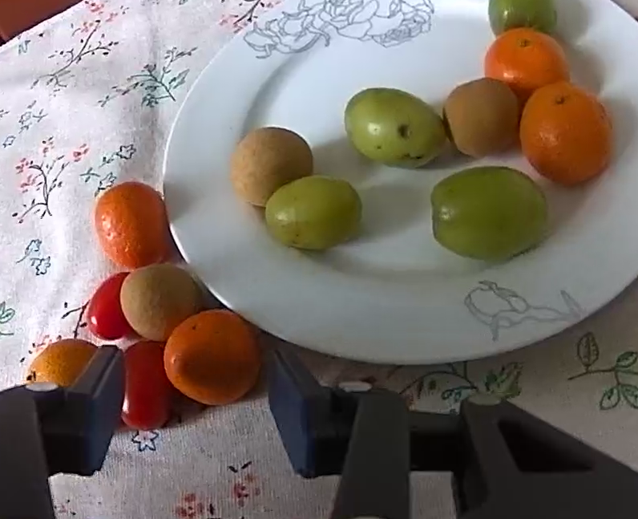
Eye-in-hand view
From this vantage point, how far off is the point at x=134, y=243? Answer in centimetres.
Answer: Roughly 21.0 centimetres.
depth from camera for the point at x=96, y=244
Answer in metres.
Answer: Roughly 0.238 metres from the viewpoint.
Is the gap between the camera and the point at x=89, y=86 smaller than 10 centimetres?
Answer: no
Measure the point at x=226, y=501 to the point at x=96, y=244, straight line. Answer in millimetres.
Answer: ~126 millimetres
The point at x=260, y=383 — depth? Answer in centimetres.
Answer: Maybe 18.8 centimetres.
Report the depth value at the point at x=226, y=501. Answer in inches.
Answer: I'd estimate 6.6 inches.
